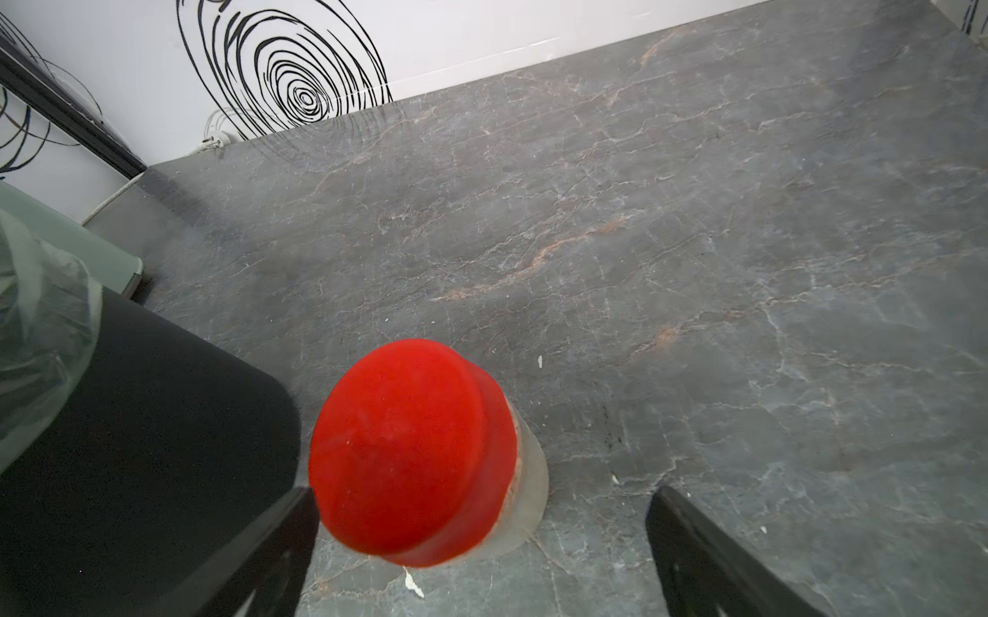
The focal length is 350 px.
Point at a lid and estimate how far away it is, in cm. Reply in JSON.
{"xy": [413, 451], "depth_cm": 10.7}
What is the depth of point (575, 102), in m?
0.383
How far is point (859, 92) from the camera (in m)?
0.280
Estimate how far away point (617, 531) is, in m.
0.189
